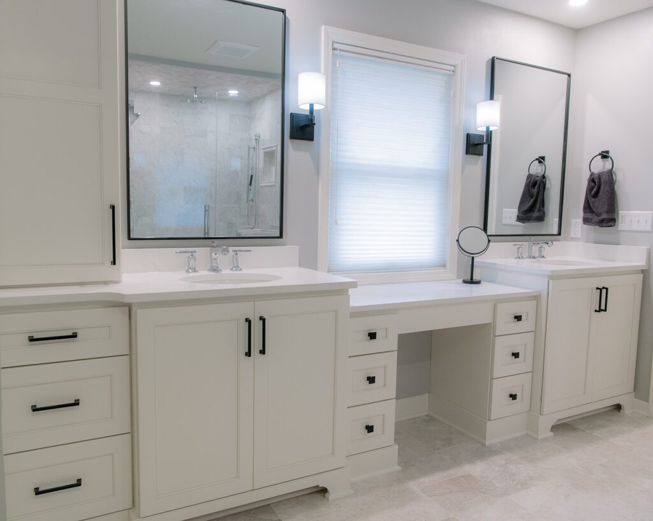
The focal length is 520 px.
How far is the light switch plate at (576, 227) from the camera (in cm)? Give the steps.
Edges: (576, 219), (575, 238)
Physical span ≈ 13.1 cm
Span in pixels = √((576 − 575)² + (238 − 219)²) = 19 px
Distance from the camera = focal length × physical span ÷ span in pixels = 520 × 13.1 ÷ 19 = 358.5 cm
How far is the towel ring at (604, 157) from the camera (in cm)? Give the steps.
Edges: (589, 162), (614, 162)
Physical span ≈ 15.6 cm
Span in pixels = 614 − 589 = 25 px
Distance from the camera = focal length × physical span ÷ span in pixels = 520 × 15.6 ÷ 25 = 324.5 cm
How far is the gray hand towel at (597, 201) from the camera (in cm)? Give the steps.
Edges: (601, 170), (601, 227)
Physical span ≈ 35.0 cm
Span in pixels = 227 − 170 = 57 px
Distance from the camera = focal length × physical span ÷ span in pixels = 520 × 35.0 ÷ 57 = 319.3 cm
